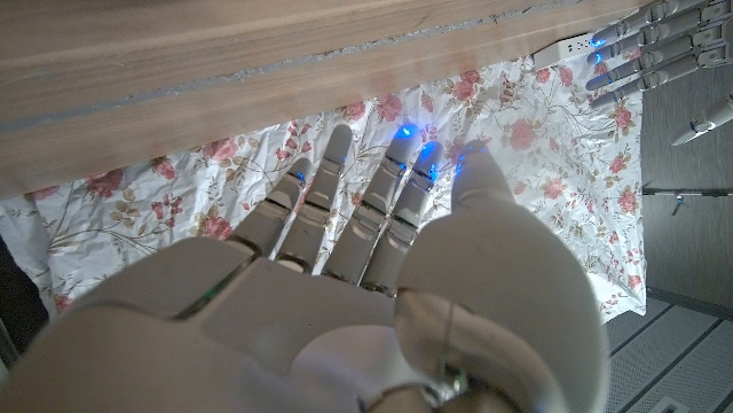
sensor-to-spot at pixel <585, 220> distance:
73.1 cm.
line length the spot at pixel <394, 20> to the spot at pixel <111, 129>:
32.5 cm.
the spot at pixel <439, 186> distance from viewpoint:
59.9 cm.
distance camera to the spot at pixel <99, 73>:
18.8 cm.
3D dist the spot at pixel <439, 186> to the spot at pixel <198, 32>:
50.8 cm.
the spot at pixel <226, 59> distance from viewpoint:
22.3 cm.
farther target (the spot at pixel <198, 32>, the spot at pixel <111, 129>):
The spot at pixel <111, 129>.
